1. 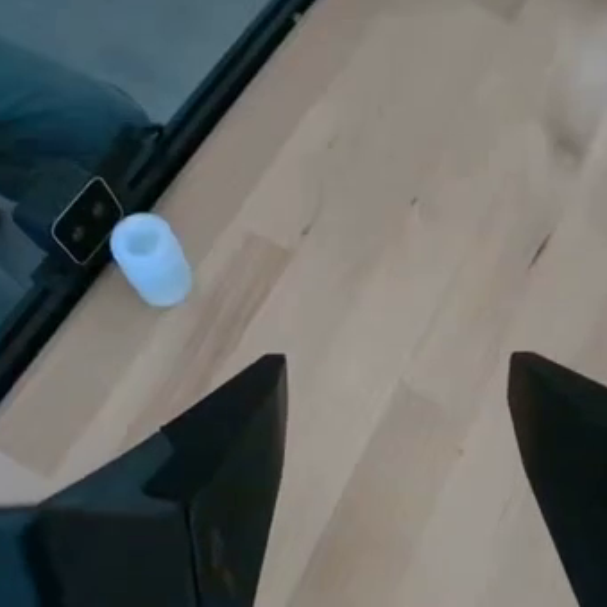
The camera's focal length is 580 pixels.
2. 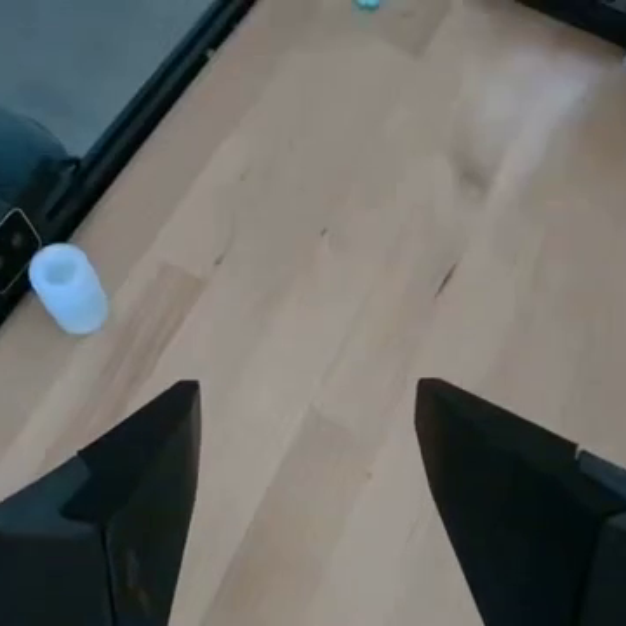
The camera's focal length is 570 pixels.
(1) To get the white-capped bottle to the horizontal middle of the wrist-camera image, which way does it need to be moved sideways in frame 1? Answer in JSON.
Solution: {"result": "right"}
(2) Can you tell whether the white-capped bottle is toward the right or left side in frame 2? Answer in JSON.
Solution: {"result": "left"}
